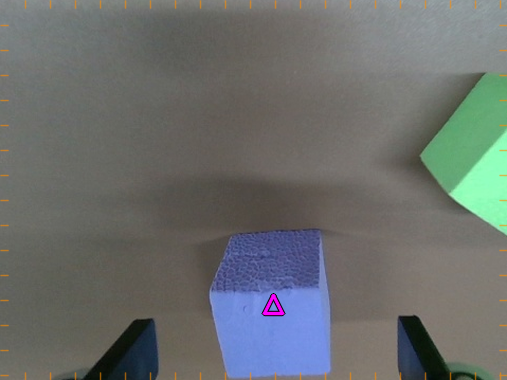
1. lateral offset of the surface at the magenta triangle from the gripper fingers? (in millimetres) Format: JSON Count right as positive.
{"right_mm": -5}
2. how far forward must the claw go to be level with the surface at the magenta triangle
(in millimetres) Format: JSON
{"estimate_mm": 43}
